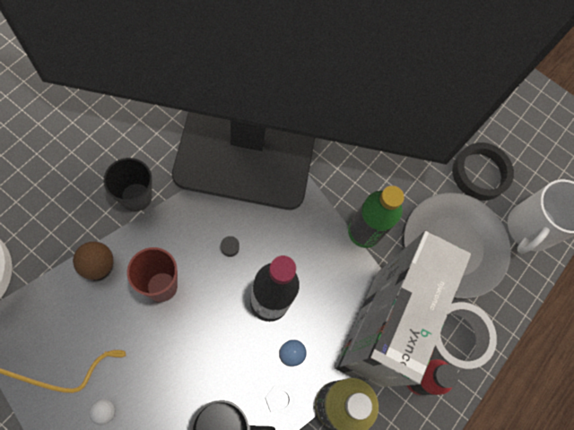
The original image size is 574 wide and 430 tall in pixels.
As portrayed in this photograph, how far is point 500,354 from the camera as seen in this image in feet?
2.73

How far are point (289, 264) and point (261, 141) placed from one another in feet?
1.01

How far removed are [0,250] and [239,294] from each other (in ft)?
1.16

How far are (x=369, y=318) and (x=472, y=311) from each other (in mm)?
185

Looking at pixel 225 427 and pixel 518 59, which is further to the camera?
pixel 225 427

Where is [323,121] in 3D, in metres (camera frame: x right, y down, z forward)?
(0.051, -0.131, 0.748)

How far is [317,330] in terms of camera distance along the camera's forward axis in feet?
2.68

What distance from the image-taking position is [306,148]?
0.90 meters

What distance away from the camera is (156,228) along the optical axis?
0.84 metres

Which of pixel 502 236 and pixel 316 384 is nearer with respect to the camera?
pixel 316 384

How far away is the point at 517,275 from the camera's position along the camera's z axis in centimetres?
87.9

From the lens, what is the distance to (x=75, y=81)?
766 millimetres

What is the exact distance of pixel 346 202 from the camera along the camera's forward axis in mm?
891

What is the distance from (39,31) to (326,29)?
36.4cm

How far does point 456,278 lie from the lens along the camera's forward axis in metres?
0.63

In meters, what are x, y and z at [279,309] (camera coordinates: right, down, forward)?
(-0.010, 0.124, 0.699)

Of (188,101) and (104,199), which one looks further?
(104,199)
